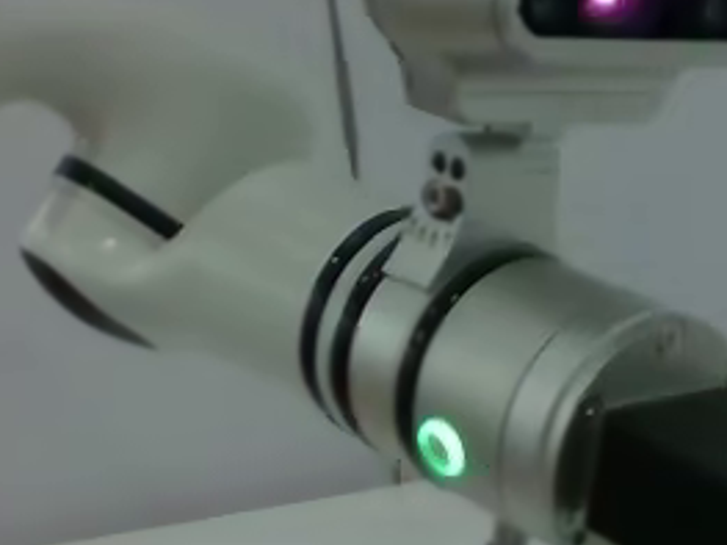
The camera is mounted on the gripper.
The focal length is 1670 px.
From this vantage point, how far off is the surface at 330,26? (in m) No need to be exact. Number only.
0.73
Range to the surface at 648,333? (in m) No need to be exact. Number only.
0.27
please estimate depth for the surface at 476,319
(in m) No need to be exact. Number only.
0.28
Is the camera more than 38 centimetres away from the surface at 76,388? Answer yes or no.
yes
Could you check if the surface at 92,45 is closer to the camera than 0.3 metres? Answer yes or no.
no
